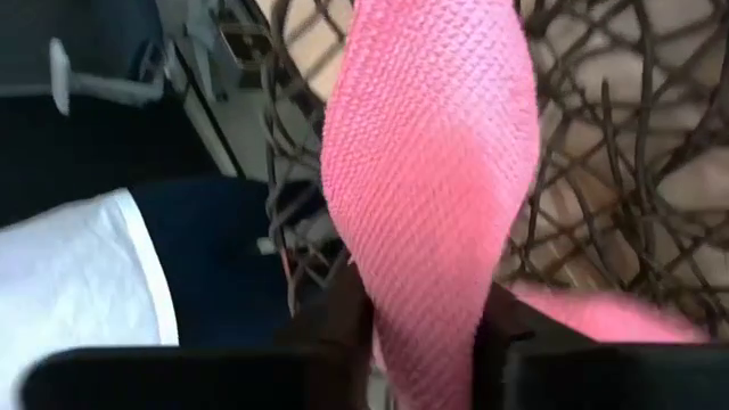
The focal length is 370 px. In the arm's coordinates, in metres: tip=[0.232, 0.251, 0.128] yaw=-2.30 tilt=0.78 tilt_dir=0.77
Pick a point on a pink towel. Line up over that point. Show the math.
Pink towel: pixel (427, 308)
Going straight down, the gripper lands at: (560, 190)
Error right in the picture ≈ 0.022 m (as if seen from straight overhead; perspective puts the point's pixel left of the landing spot)
Error up in the picture ≈ 0.006 m (as if seen from straight overhead; perspective puts the point's pixel below the landing spot)
Picture right, in the arm's axes = (cos(yaw), sin(yaw)) = (cos(-2.30), sin(-2.30)) = (-0.666, -0.746)
Picture up, in the arm's axes = (-sin(yaw), cos(yaw)) = (0.746, -0.666)
Move = error right * picture right + error up * picture up = 0.022 * (-0.666, -0.746) + 0.006 * (0.746, -0.666) = (-0.010, -0.020) m
Goal = tip + move = (0.232, 0.251) + (-0.010, -0.020) = (0.222, 0.231) m
Distance to move = sqrt((-0.010)^2 + (-0.020)^2) = 0.022 m
Lined up to begin with (within 0.02 m)? 0.022 >= 0.02, so no
